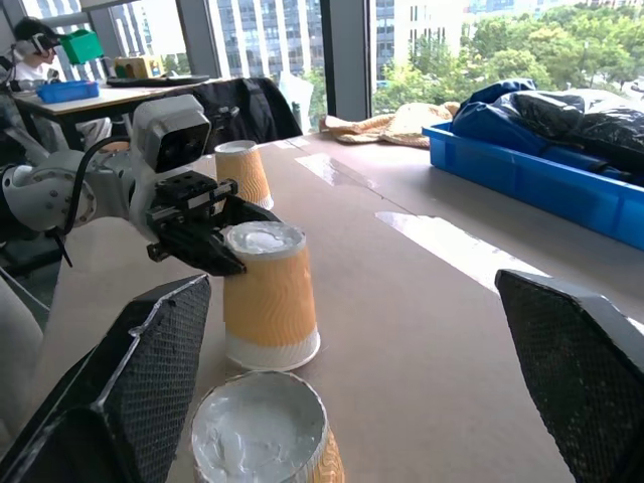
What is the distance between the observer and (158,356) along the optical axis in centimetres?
7.2

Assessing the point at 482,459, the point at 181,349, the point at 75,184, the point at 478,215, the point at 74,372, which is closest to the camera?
the point at 74,372

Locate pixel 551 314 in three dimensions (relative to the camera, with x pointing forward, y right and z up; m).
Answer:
(0.078, 0.047, -0.014)

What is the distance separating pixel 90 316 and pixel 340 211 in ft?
0.956

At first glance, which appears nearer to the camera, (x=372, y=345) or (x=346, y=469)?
(x=346, y=469)

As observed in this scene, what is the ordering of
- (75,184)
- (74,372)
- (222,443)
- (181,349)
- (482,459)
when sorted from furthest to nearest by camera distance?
(75,184) → (482,459) → (222,443) → (181,349) → (74,372)

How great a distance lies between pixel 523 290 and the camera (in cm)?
8.9

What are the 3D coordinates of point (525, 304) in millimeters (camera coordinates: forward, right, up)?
(88, 47, -14)

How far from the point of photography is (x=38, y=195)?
1.048 feet

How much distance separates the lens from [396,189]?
0.537 metres

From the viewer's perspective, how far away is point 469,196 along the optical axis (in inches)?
19.60

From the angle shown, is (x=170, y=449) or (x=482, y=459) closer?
(x=170, y=449)

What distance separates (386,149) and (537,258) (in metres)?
0.387

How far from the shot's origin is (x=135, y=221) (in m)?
0.304

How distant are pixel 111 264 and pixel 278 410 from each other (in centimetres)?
33.8

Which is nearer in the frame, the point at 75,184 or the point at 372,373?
the point at 372,373

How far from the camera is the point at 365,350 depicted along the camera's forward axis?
0.287m

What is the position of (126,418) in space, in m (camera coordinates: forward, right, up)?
(0.061, -0.030, -0.027)

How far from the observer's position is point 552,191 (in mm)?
420

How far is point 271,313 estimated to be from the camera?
259 mm

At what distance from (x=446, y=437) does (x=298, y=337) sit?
0.357ft

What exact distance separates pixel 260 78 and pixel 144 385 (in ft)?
4.098

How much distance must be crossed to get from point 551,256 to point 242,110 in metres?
1.005
